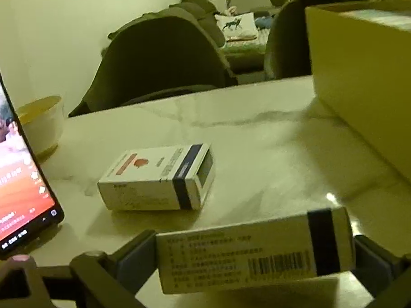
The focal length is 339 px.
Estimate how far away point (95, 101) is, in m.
0.97
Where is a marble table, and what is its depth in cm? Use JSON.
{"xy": [276, 150], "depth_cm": 31.4}
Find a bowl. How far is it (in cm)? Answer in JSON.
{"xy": [43, 123], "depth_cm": 36.1}
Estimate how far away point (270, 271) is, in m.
0.13
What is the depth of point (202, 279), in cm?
13.2
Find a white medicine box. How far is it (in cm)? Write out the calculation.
Location: (254, 254)
Opposite edges: (250, 222), (260, 286)
Size in pixels = √((260 - 250)² + (286 - 222)²) = 65 px
Actual size ≈ 2.6 cm
Depth = focal length · actual size / size in pixels = 339 · 2.6 / 65 = 13.6 cm
